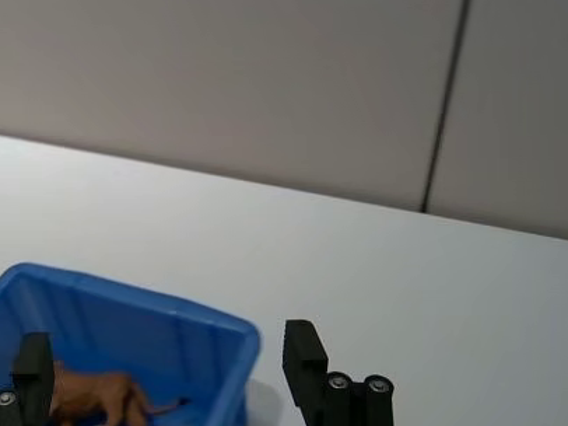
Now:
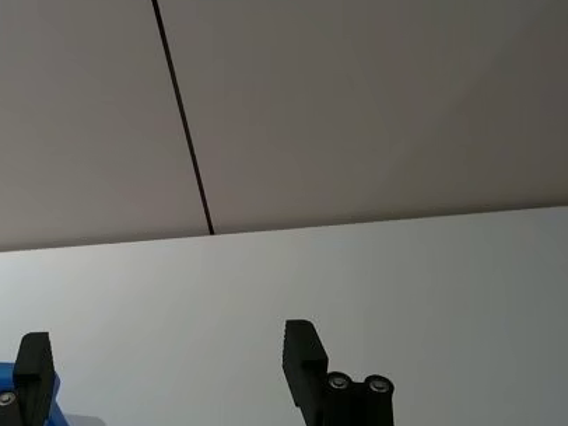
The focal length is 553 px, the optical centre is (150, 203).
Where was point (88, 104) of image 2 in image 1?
[336, 26]
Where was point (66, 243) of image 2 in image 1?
[243, 176]
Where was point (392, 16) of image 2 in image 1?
out of view
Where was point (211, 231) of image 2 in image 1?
[423, 209]
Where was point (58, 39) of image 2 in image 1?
out of view
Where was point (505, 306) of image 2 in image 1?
out of view
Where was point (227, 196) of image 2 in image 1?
[462, 175]
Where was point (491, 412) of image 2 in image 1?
out of view
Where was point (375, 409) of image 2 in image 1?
on the gripper
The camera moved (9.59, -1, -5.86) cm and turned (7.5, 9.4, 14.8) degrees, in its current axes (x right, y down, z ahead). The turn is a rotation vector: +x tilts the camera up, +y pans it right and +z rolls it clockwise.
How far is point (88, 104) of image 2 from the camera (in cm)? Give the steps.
Same point in image 1: (336, 26)
Lens distortion: small
Without the rotation = (336, 26) rotated by (-7.5, -9.4, -14.8) degrees = (197, 80)
Shift in x = 197 - 88 = 109 px
Pixels from centre = 197 - 150 = 47 px
Depth = (focal length * move right - pixels from centre * move ahead) / shift = (553 * 9.59 - 47 * (-5.86)) / 109 = (5303.27 - (-275.42)) / 109 = 5578.69 / 109 = 51.2 cm
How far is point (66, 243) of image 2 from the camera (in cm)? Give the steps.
Same point in image 1: (243, 176)
Lens distortion: small
Without the rotation = (243, 176) rotated by (-7.5, -9.4, -14.8) degrees = (152, 237)
Shift in x = 152 - 66 = 86 px
Pixels from centre = 152 - 150 = 2 px
Depth = (focal length * move right - pixels from centre * move ahead) / shift = (553 * 9.59 - 2 * (-5.86)) / 86 = (5303.27 - (-11.72)) / 86 = 5314.99 / 86 = 61.8 cm
